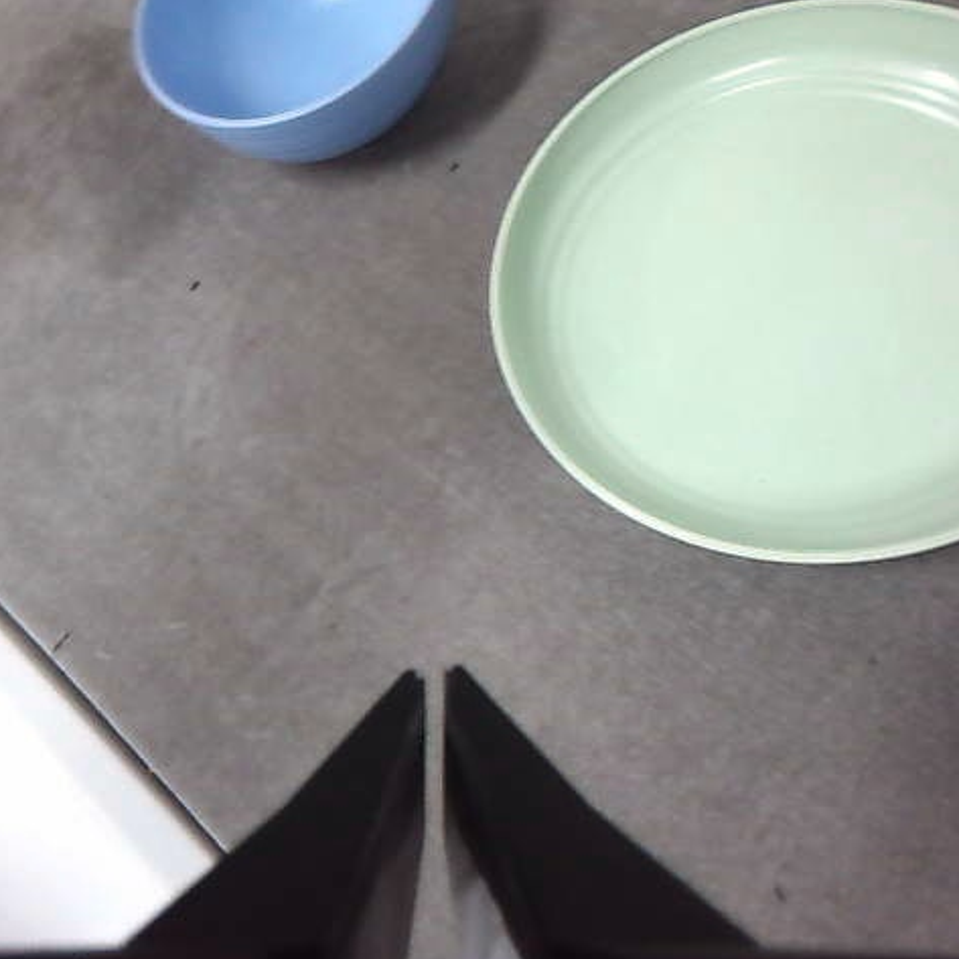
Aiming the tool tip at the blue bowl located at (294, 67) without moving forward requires 6.1 centimeters left and 9.6 centimeters up.
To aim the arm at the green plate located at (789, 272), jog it 12.3 centimeters right and 2.5 centimeters up.
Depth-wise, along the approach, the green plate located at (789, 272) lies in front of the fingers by 21.5 centimeters.
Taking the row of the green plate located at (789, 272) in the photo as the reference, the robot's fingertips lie below it.
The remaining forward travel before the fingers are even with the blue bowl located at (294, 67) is 35.0 centimeters.
